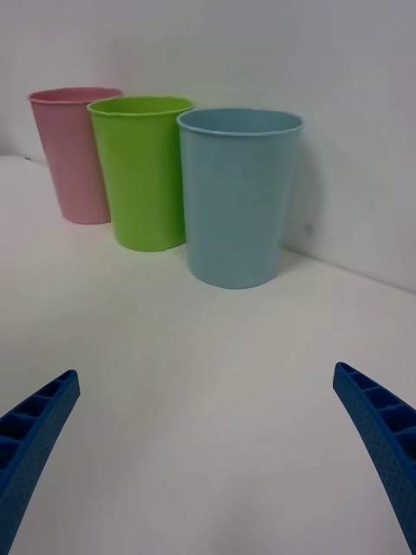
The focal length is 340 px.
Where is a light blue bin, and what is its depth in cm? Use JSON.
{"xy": [237, 178], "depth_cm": 40.8}
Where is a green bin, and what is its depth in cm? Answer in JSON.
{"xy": [139, 154], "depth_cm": 49.0}
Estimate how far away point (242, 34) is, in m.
0.48
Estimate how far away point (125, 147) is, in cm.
48.6
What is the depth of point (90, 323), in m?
0.45
